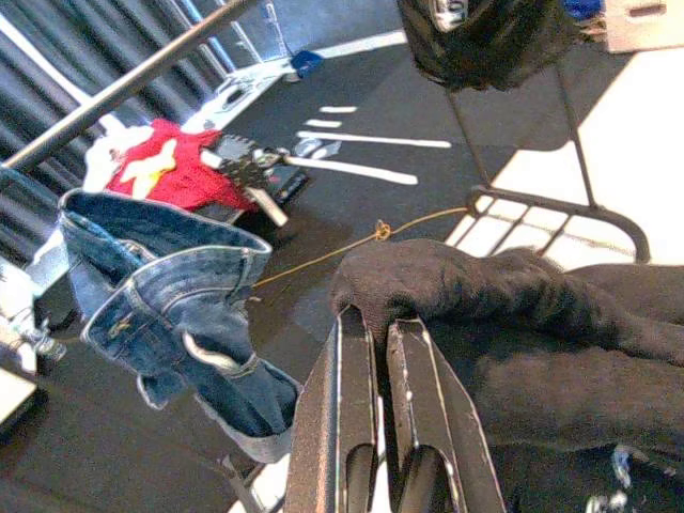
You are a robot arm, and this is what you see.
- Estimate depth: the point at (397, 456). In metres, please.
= 0.071
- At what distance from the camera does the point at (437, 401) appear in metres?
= 0.072
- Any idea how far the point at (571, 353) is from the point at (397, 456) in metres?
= 0.087
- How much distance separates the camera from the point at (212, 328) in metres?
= 0.378
